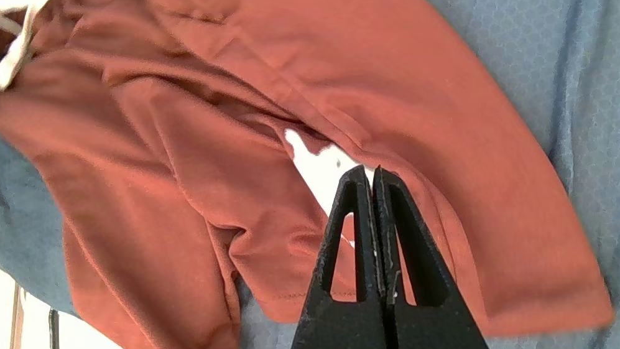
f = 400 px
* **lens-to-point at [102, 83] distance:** 14.5 inches
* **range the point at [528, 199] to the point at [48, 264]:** 19.1 inches
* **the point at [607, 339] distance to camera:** 9.2 inches
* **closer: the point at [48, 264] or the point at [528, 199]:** the point at [528, 199]
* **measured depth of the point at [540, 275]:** 9.6 inches
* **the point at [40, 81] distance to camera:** 15.5 inches
